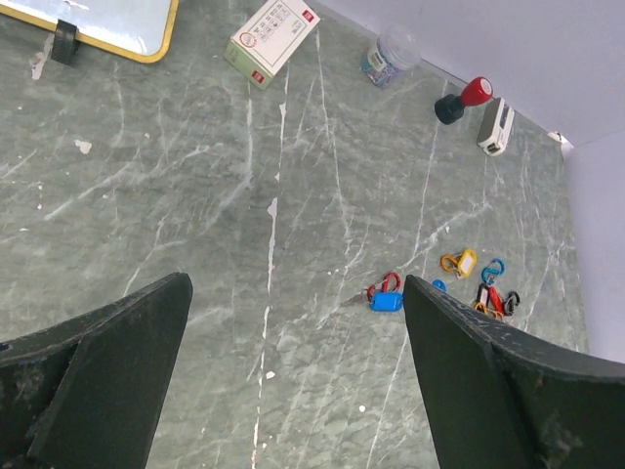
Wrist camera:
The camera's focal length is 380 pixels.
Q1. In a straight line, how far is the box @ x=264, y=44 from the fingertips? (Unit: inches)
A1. 13.1 in

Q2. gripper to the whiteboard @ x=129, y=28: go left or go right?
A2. left

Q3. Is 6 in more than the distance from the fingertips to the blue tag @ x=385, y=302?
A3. no

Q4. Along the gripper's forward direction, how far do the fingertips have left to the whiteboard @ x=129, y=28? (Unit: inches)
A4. 10.3 in

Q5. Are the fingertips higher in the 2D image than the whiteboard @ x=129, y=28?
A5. no

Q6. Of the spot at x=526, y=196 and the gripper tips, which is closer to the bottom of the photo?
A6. the gripper tips

